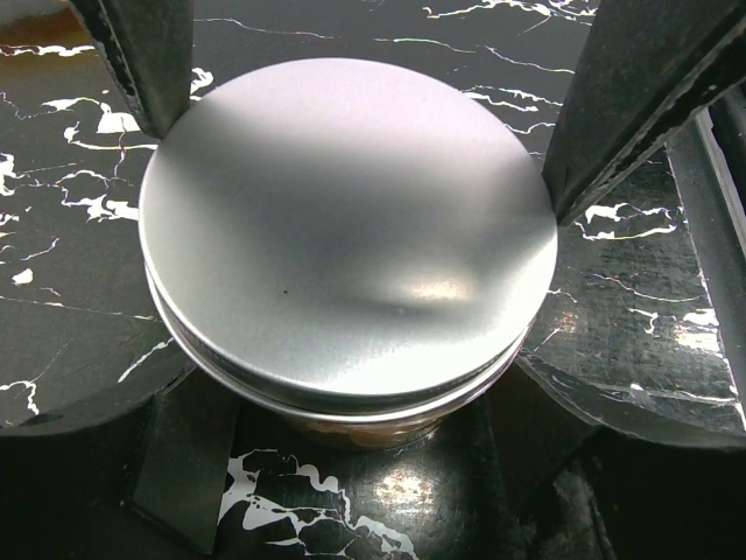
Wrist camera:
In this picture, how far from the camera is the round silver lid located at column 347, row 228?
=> 86 millimetres
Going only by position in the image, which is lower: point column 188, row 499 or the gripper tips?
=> point column 188, row 499
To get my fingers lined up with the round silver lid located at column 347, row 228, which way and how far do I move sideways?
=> 3 millimetres to the left
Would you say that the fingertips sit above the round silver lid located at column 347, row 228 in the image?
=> no
